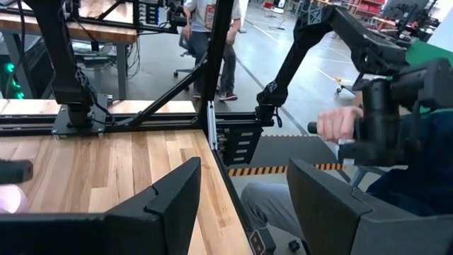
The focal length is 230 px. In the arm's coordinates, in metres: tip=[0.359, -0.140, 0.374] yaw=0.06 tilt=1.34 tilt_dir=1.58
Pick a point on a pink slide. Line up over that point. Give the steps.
Pink slide: pixel (18, 205)
Spot straight below the gripper: below the picture
Offset right in the picture ~ -0.240 m
Offset up in the picture ~ 0.107 m
Picture right, in the arm's axes = (cos(yaw), sin(yaw)) = (cos(0.06), sin(0.06)) = (0.998, 0.060)
Picture up, in the arm's axes = (-sin(yaw), cos(yaw)) = (-0.060, 0.998)
Move = offset right * picture right + offset up * picture up = -0.240 * (0.998, 0.060) + 0.107 * (-0.060, 0.998) = (-0.246, 0.092) m
Goal = tip + move = (0.359, -0.140) + (-0.246, 0.092) = (0.113, -0.048) m
Length of the move = sqrt((-0.246)**2 + 0.092**2) = 0.263 m
Already lined up (within 0.02 m)? 0.263 >= 0.02, so no
